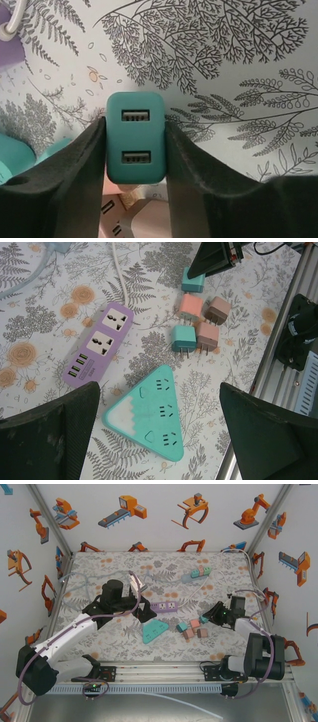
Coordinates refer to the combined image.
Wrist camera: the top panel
Q: how far are the fingertips from the teal plug at x=135, y=158? Report lengths in m.
-> 0.023 m
